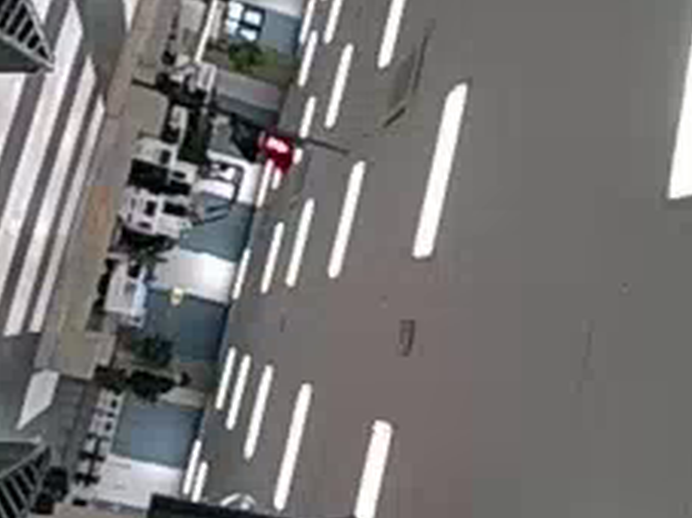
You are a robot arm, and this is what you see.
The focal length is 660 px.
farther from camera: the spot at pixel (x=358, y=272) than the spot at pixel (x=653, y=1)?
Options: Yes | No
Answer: Yes
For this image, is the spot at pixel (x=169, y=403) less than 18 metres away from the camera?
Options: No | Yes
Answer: Yes
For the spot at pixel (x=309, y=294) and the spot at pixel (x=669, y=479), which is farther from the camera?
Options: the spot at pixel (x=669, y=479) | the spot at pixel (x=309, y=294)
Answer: the spot at pixel (x=309, y=294)
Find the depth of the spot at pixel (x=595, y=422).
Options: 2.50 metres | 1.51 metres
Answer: 2.50 metres
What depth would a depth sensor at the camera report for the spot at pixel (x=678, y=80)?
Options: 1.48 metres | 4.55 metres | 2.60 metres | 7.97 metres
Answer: 2.60 metres
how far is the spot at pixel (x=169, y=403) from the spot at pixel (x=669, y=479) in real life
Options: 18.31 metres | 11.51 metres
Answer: 11.51 metres
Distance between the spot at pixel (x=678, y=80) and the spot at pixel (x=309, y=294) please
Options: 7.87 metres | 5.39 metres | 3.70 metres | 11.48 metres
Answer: 5.39 metres
